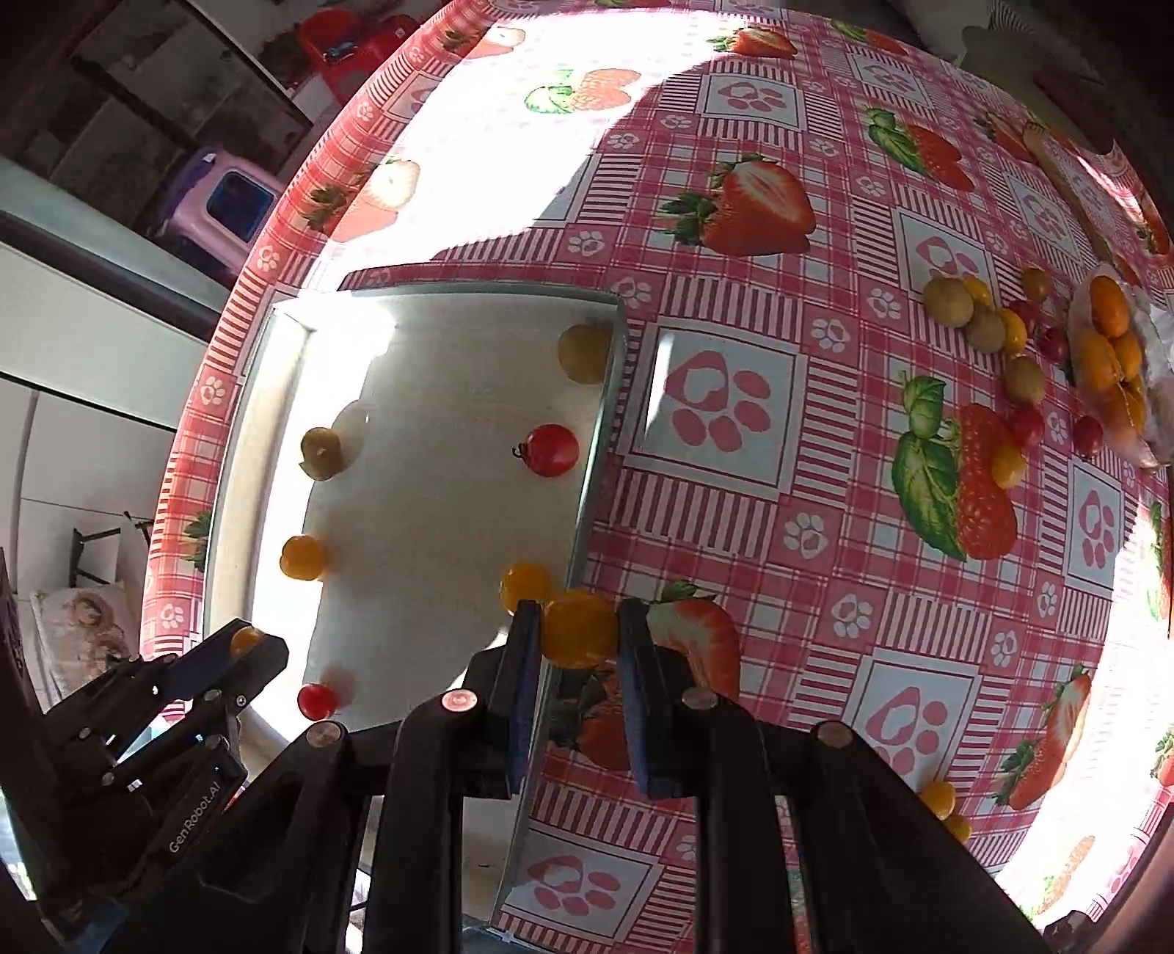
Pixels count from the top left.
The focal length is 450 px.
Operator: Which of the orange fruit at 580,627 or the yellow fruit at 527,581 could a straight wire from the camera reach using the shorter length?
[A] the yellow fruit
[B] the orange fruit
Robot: [B]
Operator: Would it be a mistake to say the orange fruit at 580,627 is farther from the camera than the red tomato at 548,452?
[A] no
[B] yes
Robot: [B]
